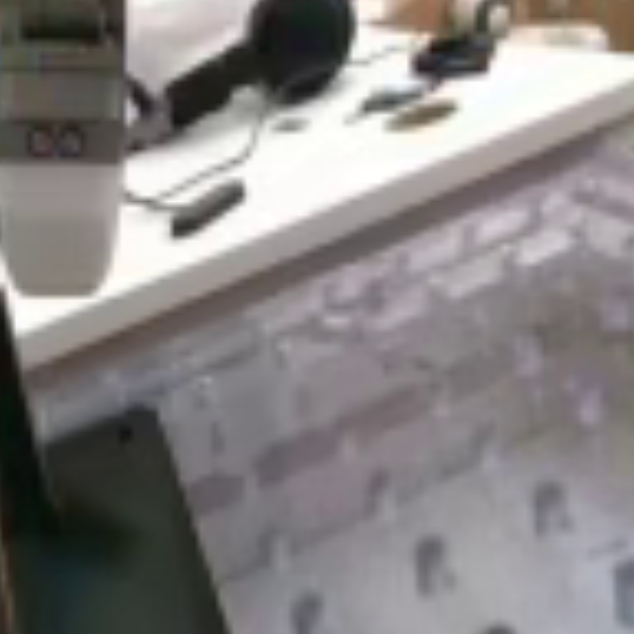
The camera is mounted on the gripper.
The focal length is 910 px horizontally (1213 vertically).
Let me know whether the point at x=247, y=201 is farther from the camera than 100 centimetres. Answer yes or no.
Answer:
no
Given 11 centimetres, is the point at x=313, y=538 nearer the camera than that? Answer yes or no.
Answer:
no
Is the point at x=392, y=425 more remote from the camera than the point at x=49, y=584? Answer yes or no.
Answer:
yes
